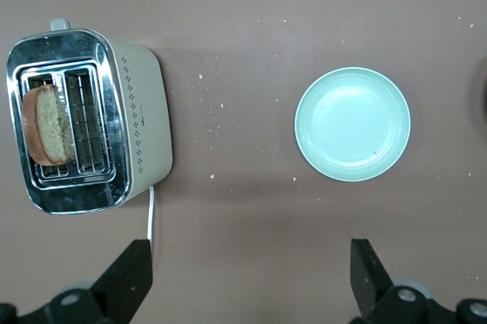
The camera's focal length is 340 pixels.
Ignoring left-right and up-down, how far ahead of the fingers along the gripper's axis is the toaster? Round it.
~34 centimetres.
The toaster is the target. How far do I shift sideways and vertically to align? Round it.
Left by 19 centimetres; up by 4 centimetres.
